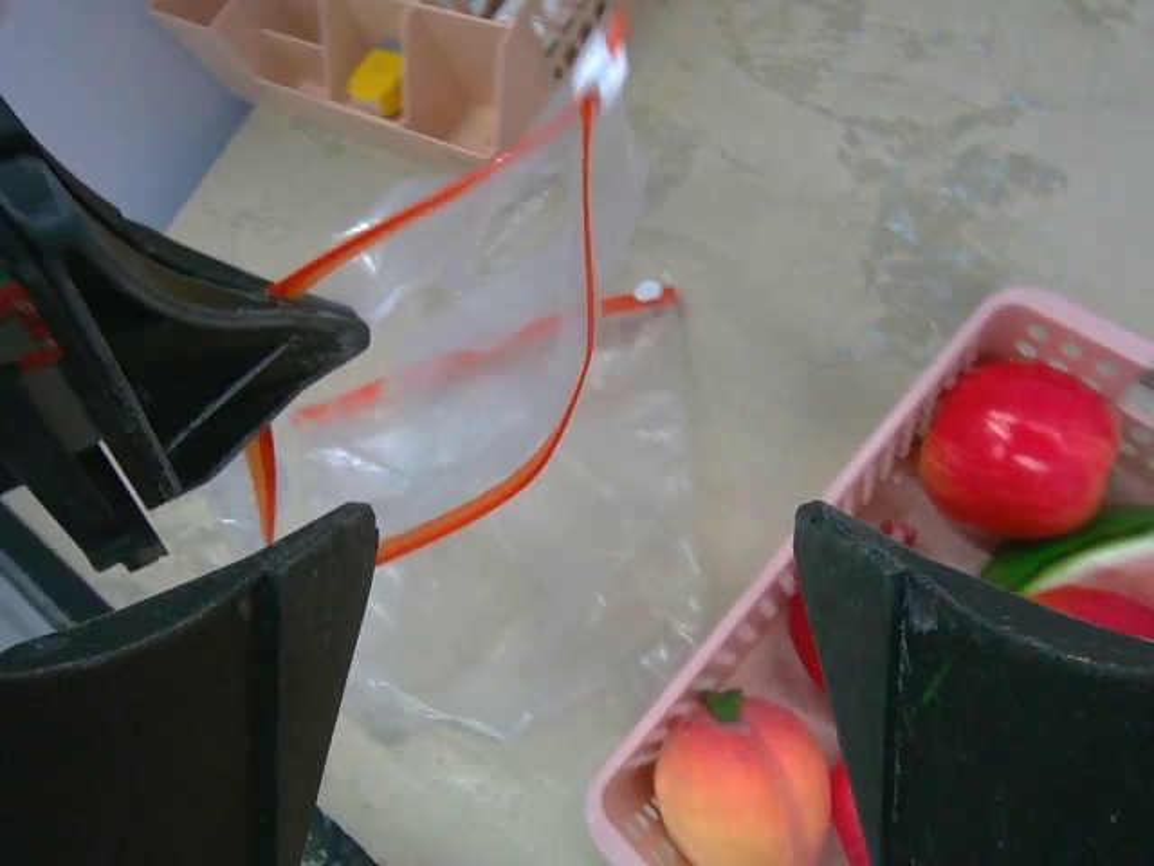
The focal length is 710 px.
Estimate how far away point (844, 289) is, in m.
0.407
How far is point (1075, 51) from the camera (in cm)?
41.0
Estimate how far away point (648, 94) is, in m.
0.489
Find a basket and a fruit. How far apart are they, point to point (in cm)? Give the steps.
Basket: at (1023, 323), depth: about 30.3 cm
Fruit: at (743, 774), depth: about 27.8 cm
Difference across the image: about 22.2 cm
Depth difference = 30.3 - 27.8 = 2.5 cm
Total distance = sqrt(difference across the image^2 + depth difference^2) = sqrt(22.2^2 + 2.5^2) = 22.3 cm
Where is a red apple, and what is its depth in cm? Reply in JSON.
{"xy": [1108, 608], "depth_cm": 24.4}
